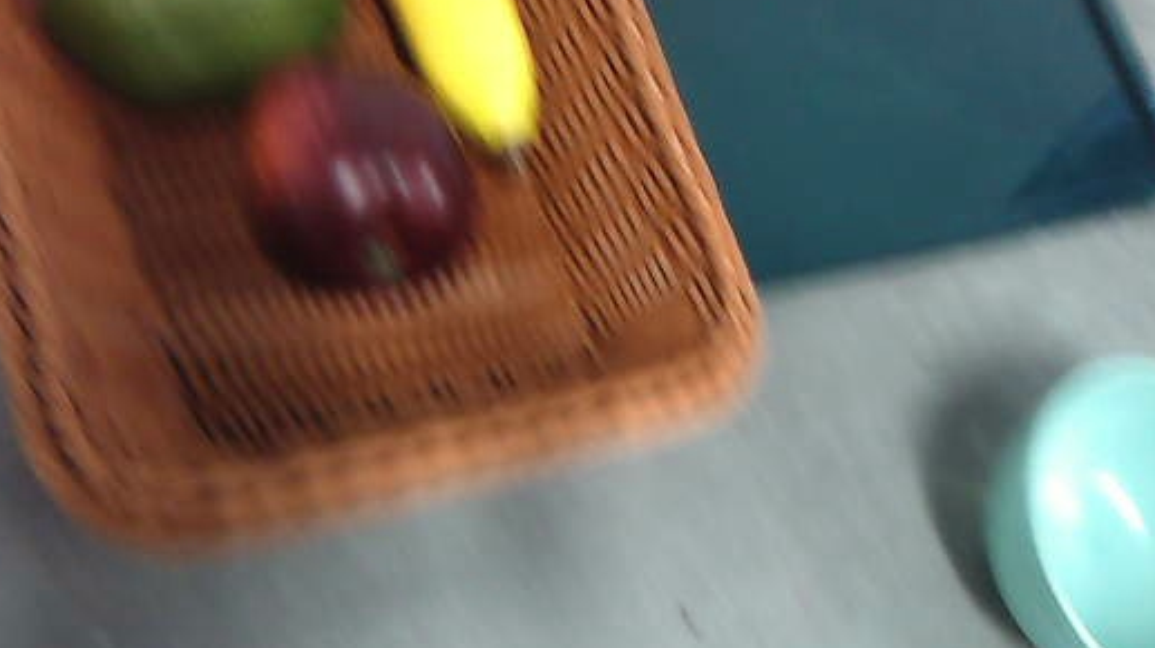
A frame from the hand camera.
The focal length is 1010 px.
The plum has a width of 6.0 centimeters.
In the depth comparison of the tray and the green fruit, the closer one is the green fruit.
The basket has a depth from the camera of 25.8 centimeters.
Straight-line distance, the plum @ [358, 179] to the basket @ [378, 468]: 7.8 centimeters.
